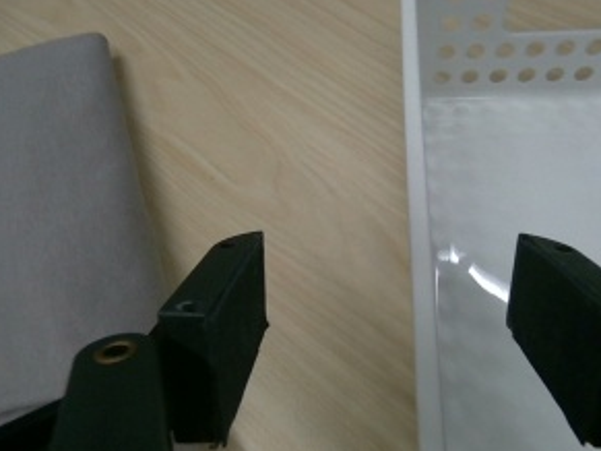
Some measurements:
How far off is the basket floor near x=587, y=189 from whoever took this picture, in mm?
197 mm.
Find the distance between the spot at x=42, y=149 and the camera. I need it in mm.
216 mm.
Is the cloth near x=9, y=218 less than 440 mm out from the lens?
Yep.
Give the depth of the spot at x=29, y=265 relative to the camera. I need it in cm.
18.5 cm.
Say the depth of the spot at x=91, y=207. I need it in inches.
7.8 in.
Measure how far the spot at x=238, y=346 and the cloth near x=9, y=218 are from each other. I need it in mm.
163 mm.
